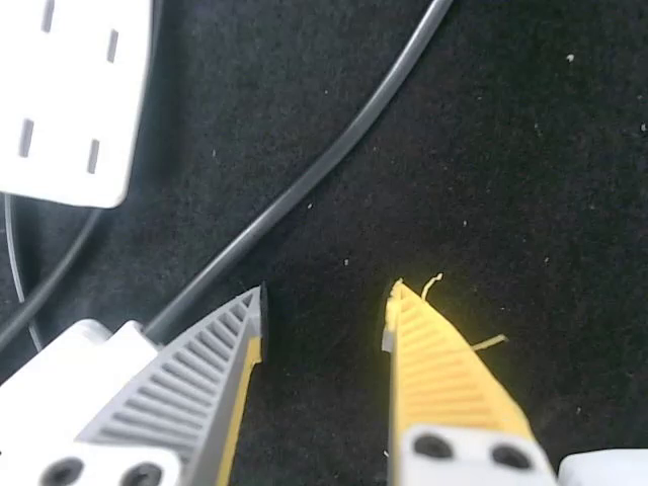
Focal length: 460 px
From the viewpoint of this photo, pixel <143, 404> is 3.2 inches away.
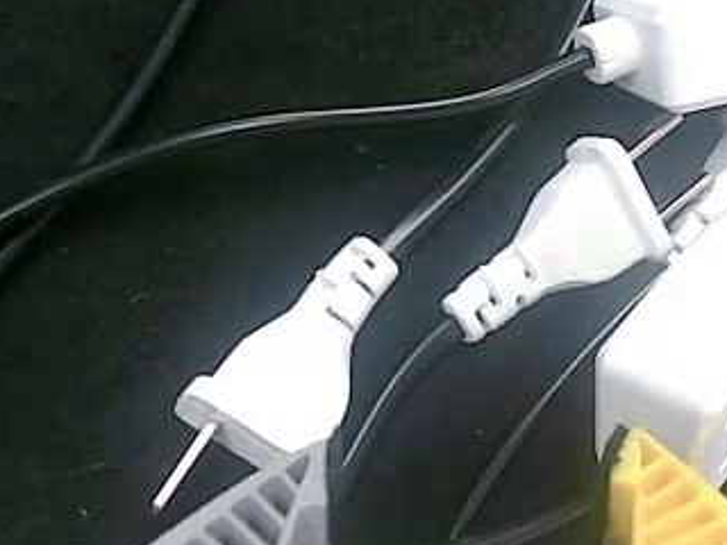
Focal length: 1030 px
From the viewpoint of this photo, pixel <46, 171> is 6.2 inches away.
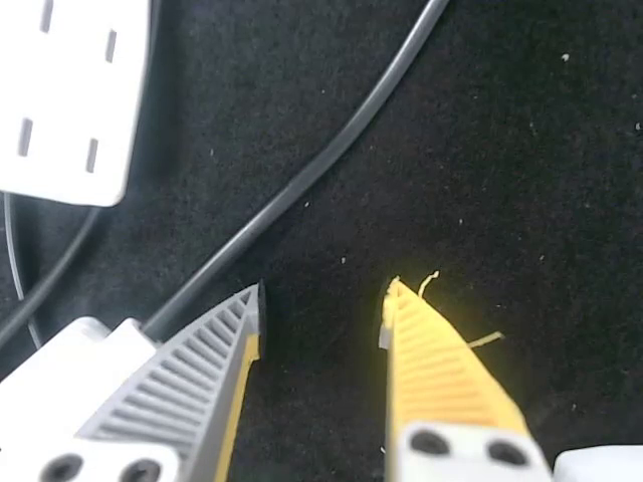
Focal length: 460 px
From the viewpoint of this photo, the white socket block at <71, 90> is 3.4 inches away.
